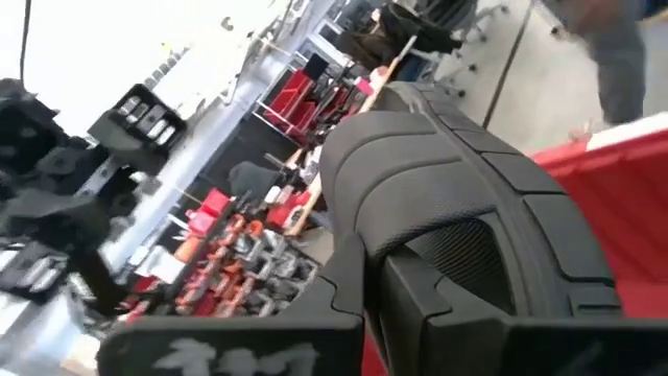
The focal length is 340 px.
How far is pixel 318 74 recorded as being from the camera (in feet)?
14.638

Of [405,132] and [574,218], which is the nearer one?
[574,218]

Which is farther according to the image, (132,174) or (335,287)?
(132,174)

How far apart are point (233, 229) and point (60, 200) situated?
80.35 inches

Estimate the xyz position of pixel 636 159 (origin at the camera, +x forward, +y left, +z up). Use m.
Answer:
(0.247, -0.223, 0.023)

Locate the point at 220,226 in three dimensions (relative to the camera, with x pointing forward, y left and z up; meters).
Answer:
(2.184, 0.743, -0.228)

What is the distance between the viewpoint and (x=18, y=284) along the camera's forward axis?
225mm

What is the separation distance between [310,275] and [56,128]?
2.165 metres

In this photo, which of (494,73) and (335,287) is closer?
(335,287)

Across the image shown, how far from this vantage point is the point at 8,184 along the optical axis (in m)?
0.236

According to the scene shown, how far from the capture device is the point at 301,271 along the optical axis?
233.4 cm

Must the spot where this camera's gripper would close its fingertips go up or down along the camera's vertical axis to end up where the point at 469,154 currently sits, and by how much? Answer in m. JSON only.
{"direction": "up", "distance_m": 0.031}

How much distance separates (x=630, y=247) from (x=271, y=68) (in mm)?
5164

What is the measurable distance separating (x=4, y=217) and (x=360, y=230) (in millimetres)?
255

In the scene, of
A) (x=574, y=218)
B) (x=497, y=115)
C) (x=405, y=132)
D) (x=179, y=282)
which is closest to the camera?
(x=574, y=218)

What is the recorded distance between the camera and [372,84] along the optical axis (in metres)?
2.925

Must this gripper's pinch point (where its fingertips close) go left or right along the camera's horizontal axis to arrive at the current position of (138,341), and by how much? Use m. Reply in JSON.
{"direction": "left", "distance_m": 0.031}

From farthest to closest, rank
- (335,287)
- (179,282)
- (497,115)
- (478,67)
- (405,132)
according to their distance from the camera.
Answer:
(478,67) > (497,115) > (179,282) > (405,132) > (335,287)

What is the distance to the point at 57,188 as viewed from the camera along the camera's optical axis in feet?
0.827

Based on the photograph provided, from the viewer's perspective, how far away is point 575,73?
7.007ft

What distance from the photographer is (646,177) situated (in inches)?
10.09

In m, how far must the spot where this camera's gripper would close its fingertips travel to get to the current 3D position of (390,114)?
0.060

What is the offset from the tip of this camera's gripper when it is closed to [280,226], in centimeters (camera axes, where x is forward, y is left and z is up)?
(237.4, 41.6, -24.0)

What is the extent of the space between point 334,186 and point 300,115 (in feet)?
14.954

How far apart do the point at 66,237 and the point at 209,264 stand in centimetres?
203.8

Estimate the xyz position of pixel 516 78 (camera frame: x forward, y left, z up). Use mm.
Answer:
(2705, -1460, 905)

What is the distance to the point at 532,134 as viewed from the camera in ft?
6.964
